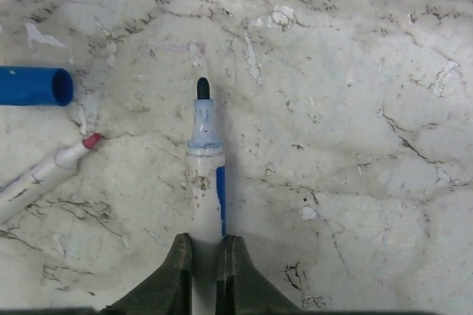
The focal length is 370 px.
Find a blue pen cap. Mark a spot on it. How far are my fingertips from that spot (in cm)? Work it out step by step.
Where the fingertips would meet: pixel (212, 243), depth ≈ 14.9 cm
Blue pen cap: pixel (18, 85), depth ≈ 14.0 cm
Forward = object depth - fingertip depth = 14.0 - 14.9 = -0.9 cm
Right of the fingertips ≈ -7.4 cm
Down from the fingertips ≈ -6.2 cm
Straight-line distance = √(forward² + right² + down²) = √((-0.9)² + (-7.4)² + (-6.2)²) = 9.7 cm
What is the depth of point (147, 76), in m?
0.144
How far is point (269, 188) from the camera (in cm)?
14.7
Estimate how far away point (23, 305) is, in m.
0.192
